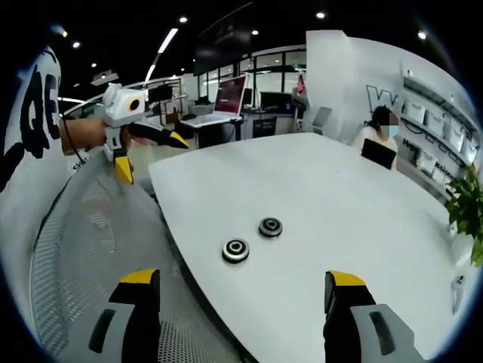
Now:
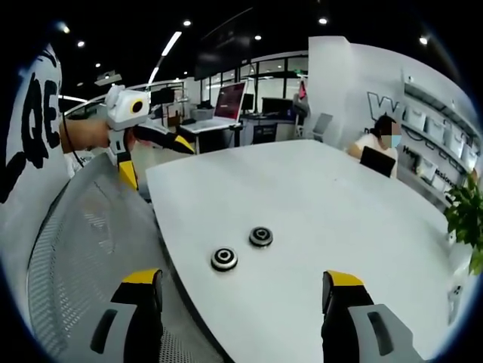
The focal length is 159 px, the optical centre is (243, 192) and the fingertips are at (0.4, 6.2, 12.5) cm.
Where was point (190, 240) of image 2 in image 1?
[199, 233]
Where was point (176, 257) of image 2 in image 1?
[186, 251]
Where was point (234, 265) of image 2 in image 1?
[246, 256]
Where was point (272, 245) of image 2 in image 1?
[281, 235]
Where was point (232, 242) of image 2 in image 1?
[242, 233]
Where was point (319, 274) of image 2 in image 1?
[323, 273]
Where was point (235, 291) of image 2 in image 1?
[247, 283]
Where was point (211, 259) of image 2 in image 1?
[223, 251]
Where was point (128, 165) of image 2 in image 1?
[124, 160]
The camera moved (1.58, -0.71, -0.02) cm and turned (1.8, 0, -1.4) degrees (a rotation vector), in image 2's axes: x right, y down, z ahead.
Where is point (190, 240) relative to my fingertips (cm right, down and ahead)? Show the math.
In image 1: (199, 233)
Lens distortion: small
Corrected for the turn = (199, 233) rotated by (-1.8, 0, 1.4) degrees = (198, 237)
Disparity in x = 198 - 190 = 8 px, too small to triangulate
Estimated depth ~ 28.4 cm
Right of the camera ~ -10.0 cm
Down from the camera ~ 9.0 cm
From the fingertips = (right, down, depth) - fingertips = (-10.0, 9.0, 28.4) - (0.4, 6.2, 12.5) = (-10.4, 2.8, 15.9) cm
Is that point where the fingertips would close? no
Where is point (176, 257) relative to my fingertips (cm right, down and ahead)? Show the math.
In image 1: (186, 251)
Lens distortion: too large to triangulate
Estimated depth ~ 24.8 cm
Right of the camera ~ -11.7 cm
Down from the camera ~ 11.4 cm
From the fingertips = (right, down, depth) - fingertips = (-11.7, 11.4, 24.8) - (0.4, 6.2, 12.5) = (-12.1, 5.2, 12.3) cm
Is that point where the fingertips would close? no
